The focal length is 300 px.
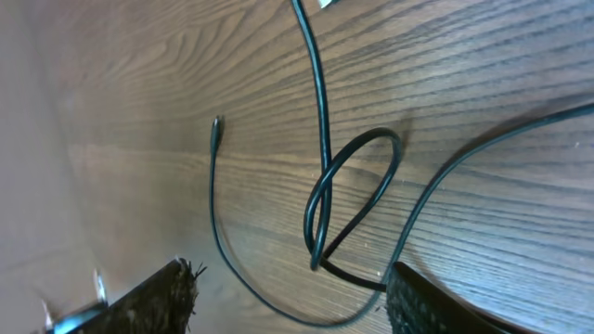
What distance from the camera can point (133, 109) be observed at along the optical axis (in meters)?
0.405

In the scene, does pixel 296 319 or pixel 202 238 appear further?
pixel 202 238

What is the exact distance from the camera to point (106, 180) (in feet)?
1.749

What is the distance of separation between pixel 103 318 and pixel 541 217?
18.8cm

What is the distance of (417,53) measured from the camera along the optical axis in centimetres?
17.1

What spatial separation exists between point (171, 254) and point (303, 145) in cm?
30.8

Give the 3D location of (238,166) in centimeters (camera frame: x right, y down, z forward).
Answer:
(-5.5, 0.1, 29.3)

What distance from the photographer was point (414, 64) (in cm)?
17.3

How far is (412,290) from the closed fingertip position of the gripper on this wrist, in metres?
0.036

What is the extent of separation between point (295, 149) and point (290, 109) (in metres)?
0.032

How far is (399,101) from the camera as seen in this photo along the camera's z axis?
0.183m

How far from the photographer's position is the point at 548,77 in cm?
13.8

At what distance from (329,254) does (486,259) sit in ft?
0.358

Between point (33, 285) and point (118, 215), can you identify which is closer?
point (118, 215)

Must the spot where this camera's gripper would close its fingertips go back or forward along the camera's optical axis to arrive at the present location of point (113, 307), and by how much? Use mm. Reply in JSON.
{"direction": "back", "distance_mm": 33}

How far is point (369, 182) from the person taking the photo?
208 mm

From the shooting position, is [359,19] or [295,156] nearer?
[359,19]

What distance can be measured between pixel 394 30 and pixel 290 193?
14.6cm

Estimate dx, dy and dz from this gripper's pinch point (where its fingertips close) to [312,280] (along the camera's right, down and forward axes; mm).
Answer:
(16, 67, 171)

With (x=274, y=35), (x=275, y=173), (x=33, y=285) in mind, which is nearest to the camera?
(x=274, y=35)

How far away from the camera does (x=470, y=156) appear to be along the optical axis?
16.6 cm

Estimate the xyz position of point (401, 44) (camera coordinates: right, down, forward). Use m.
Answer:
(0.062, -0.071, 0.175)

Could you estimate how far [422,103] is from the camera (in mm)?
175

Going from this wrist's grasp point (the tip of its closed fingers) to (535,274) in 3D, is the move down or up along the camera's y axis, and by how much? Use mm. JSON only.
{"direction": "down", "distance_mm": 23}

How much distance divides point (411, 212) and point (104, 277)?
2.491ft

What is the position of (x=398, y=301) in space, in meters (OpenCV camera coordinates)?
(0.030, 0.039, 0.085)

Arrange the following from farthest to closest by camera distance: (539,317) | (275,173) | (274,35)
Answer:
(275,173)
(274,35)
(539,317)
